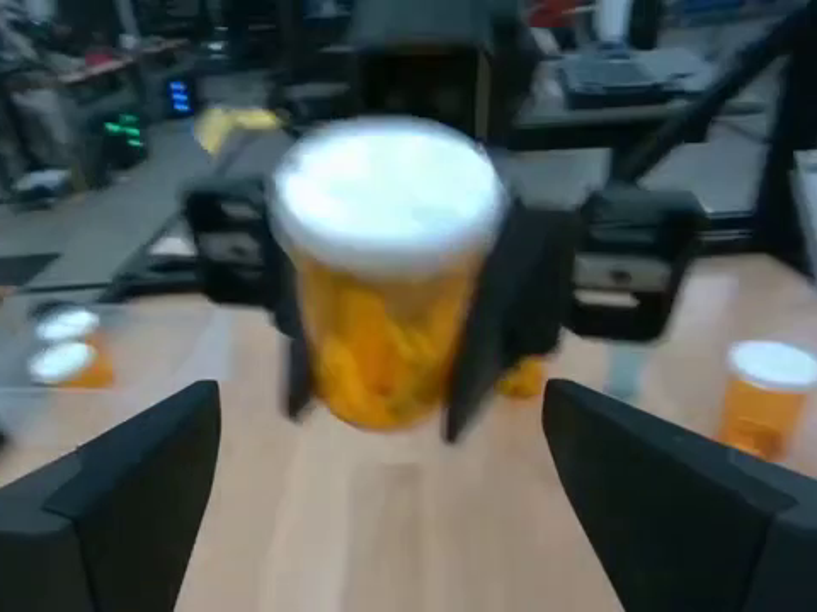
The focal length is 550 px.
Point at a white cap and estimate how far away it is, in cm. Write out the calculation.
Position in the image: (388, 189)
Endpoints: (274, 196), (504, 196)
Size in pixels = 504 - 274 = 230 px
Real size ≈ 4.6 cm
Depth = focal length × real size / size in pixels = 550 × 4.6 / 230 = 11.0 cm
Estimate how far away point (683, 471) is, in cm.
7.0
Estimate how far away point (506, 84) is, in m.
0.180
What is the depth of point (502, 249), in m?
0.168
